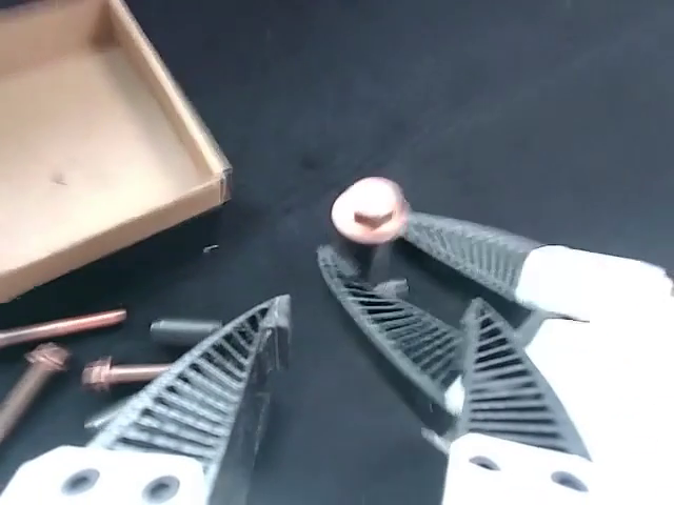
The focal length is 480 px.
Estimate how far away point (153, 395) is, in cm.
9.0
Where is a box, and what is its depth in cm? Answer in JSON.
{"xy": [116, 226], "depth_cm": 25.4}
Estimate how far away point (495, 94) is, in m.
0.401
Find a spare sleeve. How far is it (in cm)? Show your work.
Pixel: (183, 330)
Endpoints: (185, 345), (186, 319)
Apparent size = sqrt((186 - 185)^2 + (345 - 319)^2) = 26 px
True size: about 1.5 cm
Distance from the camera = focal length * true size / apparent size = 480 * 1.5 / 26 = 27.7 cm
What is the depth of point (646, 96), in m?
0.438
